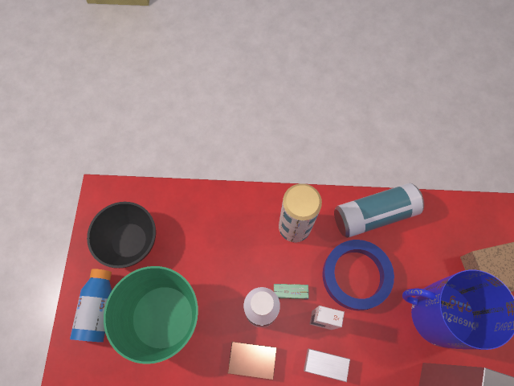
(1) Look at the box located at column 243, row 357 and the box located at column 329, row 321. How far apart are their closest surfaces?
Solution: about 61 mm
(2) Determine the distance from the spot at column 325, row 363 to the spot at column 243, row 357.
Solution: about 118 mm
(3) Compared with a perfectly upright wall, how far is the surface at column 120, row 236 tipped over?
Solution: about 90 degrees
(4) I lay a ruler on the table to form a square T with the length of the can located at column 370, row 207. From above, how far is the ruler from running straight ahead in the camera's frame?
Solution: about 18 degrees
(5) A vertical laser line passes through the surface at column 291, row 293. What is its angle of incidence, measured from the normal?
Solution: about 1 degree
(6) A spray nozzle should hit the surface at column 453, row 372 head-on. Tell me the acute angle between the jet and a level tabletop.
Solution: about 0 degrees
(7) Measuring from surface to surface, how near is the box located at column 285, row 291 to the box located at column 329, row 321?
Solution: about 18 mm
